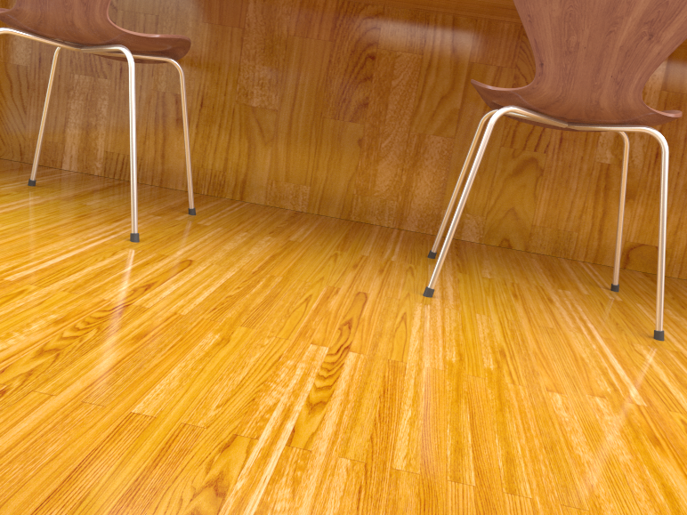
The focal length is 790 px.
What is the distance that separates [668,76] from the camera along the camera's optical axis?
1945 millimetres

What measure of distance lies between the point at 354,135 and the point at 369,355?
109cm

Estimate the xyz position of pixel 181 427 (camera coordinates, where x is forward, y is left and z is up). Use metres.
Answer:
(0.77, 0.16, -0.17)

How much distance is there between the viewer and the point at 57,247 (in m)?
1.36

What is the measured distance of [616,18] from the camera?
4.34ft

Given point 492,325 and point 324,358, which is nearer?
point 324,358

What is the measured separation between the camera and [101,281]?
1.20m

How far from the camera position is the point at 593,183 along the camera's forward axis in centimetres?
202

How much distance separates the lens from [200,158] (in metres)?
2.13

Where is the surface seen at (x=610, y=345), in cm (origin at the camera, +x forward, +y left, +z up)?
(132, -44, -14)

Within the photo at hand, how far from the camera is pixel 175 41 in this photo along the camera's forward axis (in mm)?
1571

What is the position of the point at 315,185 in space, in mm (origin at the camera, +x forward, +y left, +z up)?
(2105, 75, 193)

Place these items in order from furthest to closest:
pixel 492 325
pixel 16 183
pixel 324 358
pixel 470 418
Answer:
1. pixel 16 183
2. pixel 492 325
3. pixel 324 358
4. pixel 470 418

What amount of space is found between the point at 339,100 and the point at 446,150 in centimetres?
31

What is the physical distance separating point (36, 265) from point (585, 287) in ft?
3.72

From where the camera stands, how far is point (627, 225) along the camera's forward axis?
203cm

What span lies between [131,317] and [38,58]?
135cm

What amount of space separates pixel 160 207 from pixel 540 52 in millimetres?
952

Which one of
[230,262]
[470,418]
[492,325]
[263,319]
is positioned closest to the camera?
[470,418]

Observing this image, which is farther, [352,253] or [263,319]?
[352,253]

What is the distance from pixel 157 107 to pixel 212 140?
176mm

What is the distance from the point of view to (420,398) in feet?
3.12

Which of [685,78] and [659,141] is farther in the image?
[685,78]
